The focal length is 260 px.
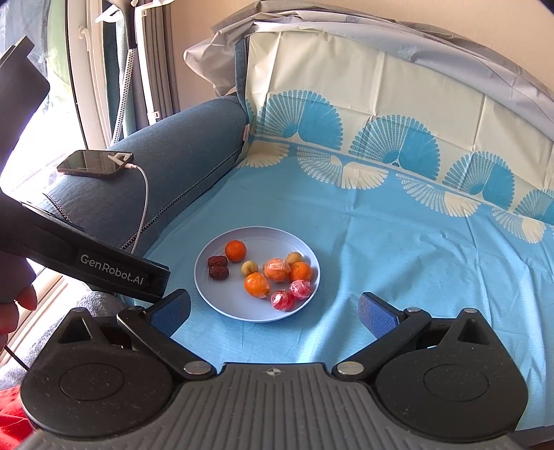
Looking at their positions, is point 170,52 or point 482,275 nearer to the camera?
point 482,275

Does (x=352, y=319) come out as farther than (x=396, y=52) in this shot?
No

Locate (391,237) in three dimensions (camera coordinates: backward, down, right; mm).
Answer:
(-492, 12, 237)

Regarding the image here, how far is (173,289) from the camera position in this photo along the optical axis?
0.380 metres

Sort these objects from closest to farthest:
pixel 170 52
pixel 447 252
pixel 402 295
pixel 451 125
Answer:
pixel 402 295
pixel 447 252
pixel 451 125
pixel 170 52

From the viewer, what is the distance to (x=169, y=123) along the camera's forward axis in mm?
540

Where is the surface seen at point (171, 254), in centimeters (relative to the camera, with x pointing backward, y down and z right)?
(-42.7, 4.0, -18.1)

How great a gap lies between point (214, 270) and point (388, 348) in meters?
0.353

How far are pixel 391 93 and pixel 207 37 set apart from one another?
0.743m

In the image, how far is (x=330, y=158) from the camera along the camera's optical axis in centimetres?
71.5

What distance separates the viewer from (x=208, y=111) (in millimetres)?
632

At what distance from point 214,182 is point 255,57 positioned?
41.2cm

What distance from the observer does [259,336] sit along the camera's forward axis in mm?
332

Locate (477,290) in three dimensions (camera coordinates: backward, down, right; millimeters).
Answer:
(-375, 113, 389)

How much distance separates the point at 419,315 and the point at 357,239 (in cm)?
42.0

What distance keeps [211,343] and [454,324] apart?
1.039ft

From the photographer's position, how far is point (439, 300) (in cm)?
36.7

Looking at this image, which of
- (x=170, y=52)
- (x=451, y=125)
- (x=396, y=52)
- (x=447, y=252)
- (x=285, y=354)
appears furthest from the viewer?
(x=170, y=52)

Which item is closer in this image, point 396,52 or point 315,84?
point 396,52

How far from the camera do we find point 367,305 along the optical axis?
120mm

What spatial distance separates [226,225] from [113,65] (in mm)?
823

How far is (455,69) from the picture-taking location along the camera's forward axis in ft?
1.522

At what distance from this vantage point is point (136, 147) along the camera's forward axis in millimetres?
439
